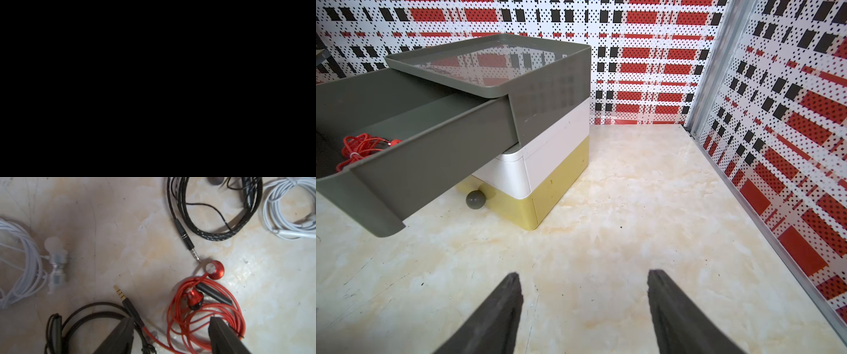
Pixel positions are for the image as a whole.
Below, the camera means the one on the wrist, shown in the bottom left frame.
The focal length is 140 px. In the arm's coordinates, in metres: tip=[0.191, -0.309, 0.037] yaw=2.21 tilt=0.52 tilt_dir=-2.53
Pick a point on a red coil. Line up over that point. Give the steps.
Red coil: pixel (204, 317)
Spot straight below the gripper: (170, 308)
Offset right in the image ≈ 0.030 m
Offset up in the image ≈ -0.008 m
Image right, in the arm's axes = (cos(yaw), sin(yaw)) = (cos(2.21), sin(2.21)) = (-0.597, 0.803)
Image up, in the arm's axes = (-sin(yaw), cos(yaw)) = (-0.803, -0.597)
Move = offset right * image right + offset up * image up = 0.030 * (-0.597, 0.803) + (-0.008) * (-0.803, -0.597) = (-0.011, 0.029) m
New position = tip + move = (0.191, -0.309) + (-0.011, 0.029) = (0.180, -0.280) m
Distance to move = sqrt((-0.011)^2 + 0.029^2) = 0.031 m
Lined up already (within 0.02 m)? 0.031 >= 0.02, so no
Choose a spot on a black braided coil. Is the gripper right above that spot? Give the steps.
Black braided coil: pixel (215, 193)
Spot straight below the gripper: (170, 308)
Offset right in the image ≈ 0.042 m
Offset up in the image ≈ 0.096 m
Image right, in the arm's axes = (cos(yaw), sin(yaw)) = (cos(2.21), sin(2.21)) = (-0.597, 0.803)
Image up, in the arm's axes = (-sin(yaw), cos(yaw)) = (-0.803, -0.597)
Move = offset right * image right + offset up * image up = 0.042 * (-0.597, 0.803) + 0.096 * (-0.803, -0.597) = (-0.102, -0.024) m
New position = tip + move = (0.191, -0.309) + (-0.102, -0.024) = (0.089, -0.333) m
Distance to move = sqrt((-0.102)^2 + (-0.024)^2) = 0.105 m
Lined up (within 0.02 m)? 0.105 >= 0.02, so no
